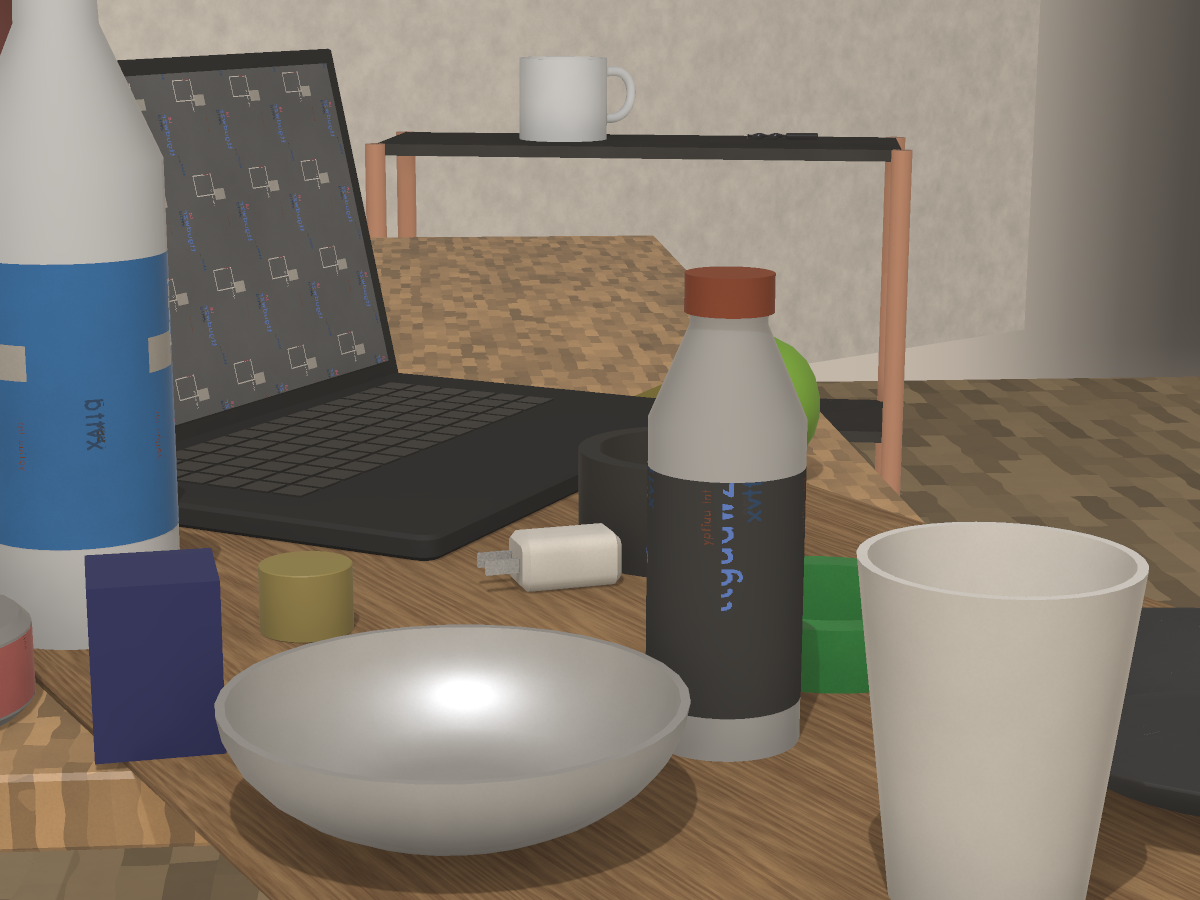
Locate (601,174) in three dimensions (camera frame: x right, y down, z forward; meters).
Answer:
(0.004, -0.680, 5.201)

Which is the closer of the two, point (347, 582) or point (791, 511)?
point (791, 511)

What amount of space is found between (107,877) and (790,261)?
3510 mm

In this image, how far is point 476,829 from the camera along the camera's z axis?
0.592 meters

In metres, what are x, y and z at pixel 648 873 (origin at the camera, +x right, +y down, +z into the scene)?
(0.014, 0.124, 0.616)

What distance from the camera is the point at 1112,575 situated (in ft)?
1.947

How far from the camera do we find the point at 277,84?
1.241 m

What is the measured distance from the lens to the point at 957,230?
19.936 ft

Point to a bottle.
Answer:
[728,522]

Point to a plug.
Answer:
(558,557)

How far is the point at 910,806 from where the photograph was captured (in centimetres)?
57.6

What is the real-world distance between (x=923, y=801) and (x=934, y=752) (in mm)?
16

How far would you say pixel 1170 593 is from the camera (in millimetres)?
3648

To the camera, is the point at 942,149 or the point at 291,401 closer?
the point at 291,401

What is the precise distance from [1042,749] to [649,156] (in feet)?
5.293

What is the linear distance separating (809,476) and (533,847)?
0.508m

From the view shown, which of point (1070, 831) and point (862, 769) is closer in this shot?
point (1070, 831)

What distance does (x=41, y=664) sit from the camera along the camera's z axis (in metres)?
0.800

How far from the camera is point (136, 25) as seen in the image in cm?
434.8
